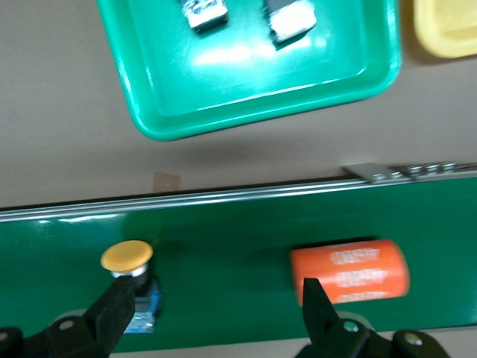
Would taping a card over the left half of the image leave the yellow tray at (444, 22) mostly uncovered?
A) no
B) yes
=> B
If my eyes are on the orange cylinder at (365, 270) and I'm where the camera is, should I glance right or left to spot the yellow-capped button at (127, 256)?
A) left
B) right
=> A
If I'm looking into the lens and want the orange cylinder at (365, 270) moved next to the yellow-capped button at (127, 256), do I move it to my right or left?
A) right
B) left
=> A
